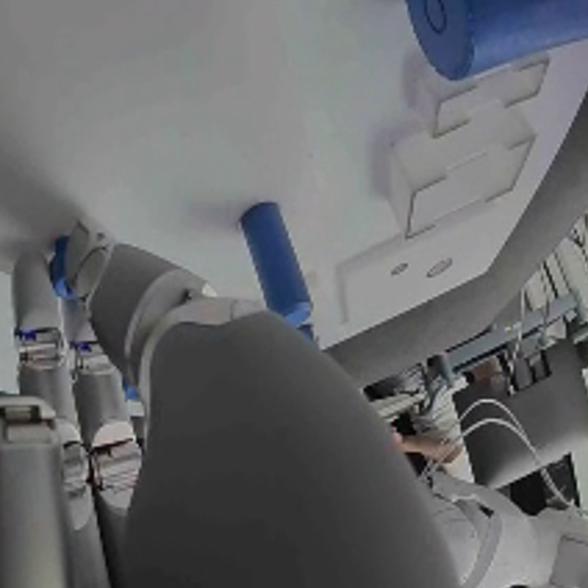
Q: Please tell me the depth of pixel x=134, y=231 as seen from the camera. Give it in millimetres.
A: 143 mm.
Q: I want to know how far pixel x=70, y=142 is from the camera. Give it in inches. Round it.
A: 4 in.
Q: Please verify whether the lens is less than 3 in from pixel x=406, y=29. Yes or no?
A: No.
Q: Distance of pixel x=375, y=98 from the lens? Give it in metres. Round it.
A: 0.14 m.
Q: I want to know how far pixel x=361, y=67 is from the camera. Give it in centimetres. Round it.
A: 13 cm.
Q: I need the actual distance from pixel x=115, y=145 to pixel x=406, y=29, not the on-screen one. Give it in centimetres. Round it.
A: 10 cm.
